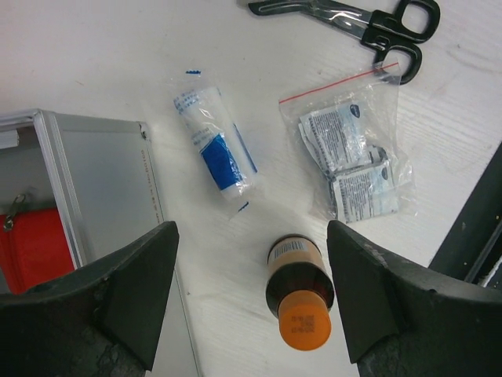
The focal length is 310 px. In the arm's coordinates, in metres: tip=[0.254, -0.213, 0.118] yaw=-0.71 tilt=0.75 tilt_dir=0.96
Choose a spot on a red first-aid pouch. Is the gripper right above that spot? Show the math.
Red first-aid pouch: pixel (35, 257)
Where the gripper would land: (264, 194)
Error right in the image ~ -0.171 m
Error up in the image ~ -0.042 m
Image right, in the arm's axes = (cos(yaw), sin(yaw)) = (cos(-0.71), sin(-0.71)) = (0.758, -0.652)
Image up, in the arm's axes = (-sin(yaw), cos(yaw)) = (0.652, 0.758)
Move = error right * image right + error up * image up = -0.171 * (0.758, -0.652) + (-0.042) * (0.652, 0.758) = (-0.157, 0.080) m
New position = tip + move = (0.254, -0.213) + (-0.157, 0.080) = (0.097, -0.133) m
Length of the move = sqrt((-0.157)**2 + 0.080**2) = 0.176 m
Lined up (within 0.02 m)? 0.176 >= 0.02, so no
